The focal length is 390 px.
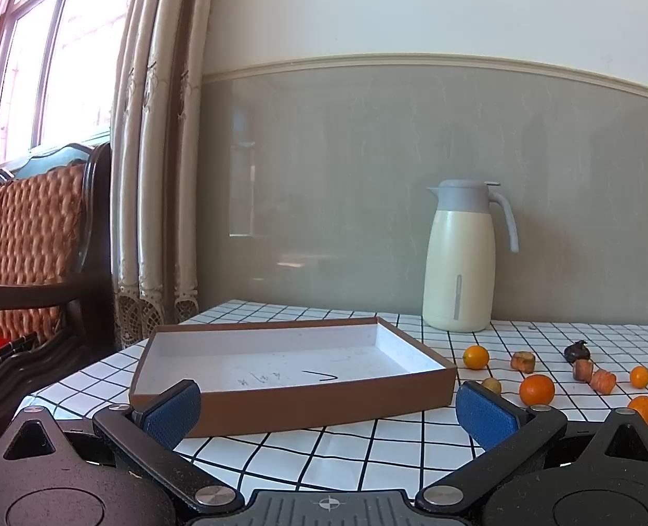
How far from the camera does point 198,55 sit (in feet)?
2.654

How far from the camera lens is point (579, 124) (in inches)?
27.39

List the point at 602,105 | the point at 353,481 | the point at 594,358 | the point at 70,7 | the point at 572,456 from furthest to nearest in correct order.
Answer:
the point at 70,7 > the point at 602,105 > the point at 594,358 > the point at 353,481 > the point at 572,456

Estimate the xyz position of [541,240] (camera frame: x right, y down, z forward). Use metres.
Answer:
(0.468, -0.055, 0.744)

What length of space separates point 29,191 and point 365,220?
983mm

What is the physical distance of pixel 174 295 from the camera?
33.82 inches

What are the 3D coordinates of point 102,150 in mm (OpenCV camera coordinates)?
(-557, -292, 840)

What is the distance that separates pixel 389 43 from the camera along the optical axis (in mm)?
788

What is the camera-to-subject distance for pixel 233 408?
0.327 m

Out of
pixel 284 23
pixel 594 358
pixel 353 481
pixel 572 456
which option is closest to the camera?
pixel 572 456

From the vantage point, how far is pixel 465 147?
768 millimetres

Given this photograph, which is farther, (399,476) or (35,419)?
(399,476)

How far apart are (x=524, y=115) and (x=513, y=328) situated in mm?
463

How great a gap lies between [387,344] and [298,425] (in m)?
0.243

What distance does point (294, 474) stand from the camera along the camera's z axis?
0.279m

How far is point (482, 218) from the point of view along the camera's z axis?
0.660 meters

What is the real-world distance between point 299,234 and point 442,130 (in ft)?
1.296

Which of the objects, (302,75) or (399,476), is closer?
(399,476)

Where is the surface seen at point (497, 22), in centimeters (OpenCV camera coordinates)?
(40.2, -57.6, 72.0)

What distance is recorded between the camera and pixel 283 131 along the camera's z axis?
2.823 feet

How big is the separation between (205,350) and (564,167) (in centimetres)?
79.5

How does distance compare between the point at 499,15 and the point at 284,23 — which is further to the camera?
the point at 284,23

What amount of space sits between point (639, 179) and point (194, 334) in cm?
97.5
